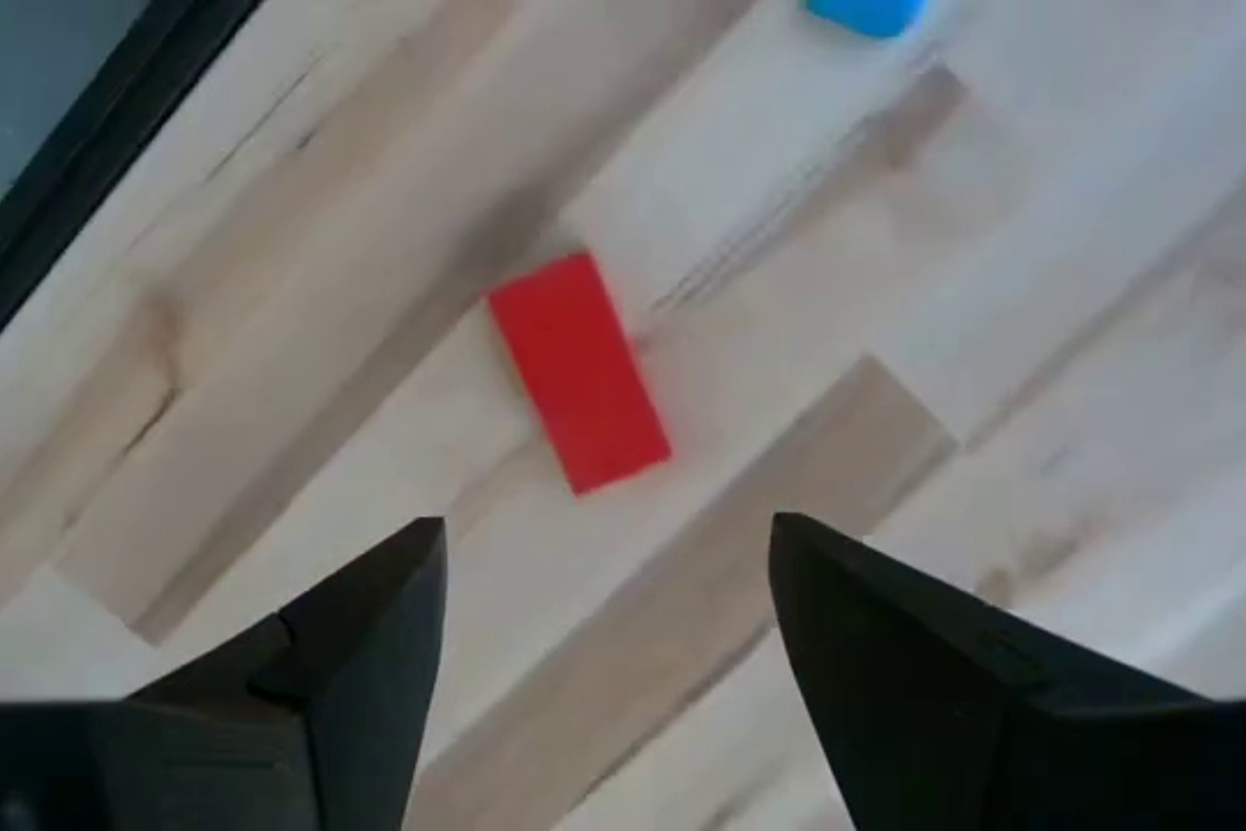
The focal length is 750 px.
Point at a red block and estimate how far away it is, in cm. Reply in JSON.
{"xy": [578, 372], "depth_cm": 20.2}
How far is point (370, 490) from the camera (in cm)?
22.2
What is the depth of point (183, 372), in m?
0.217
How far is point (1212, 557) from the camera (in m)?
0.219
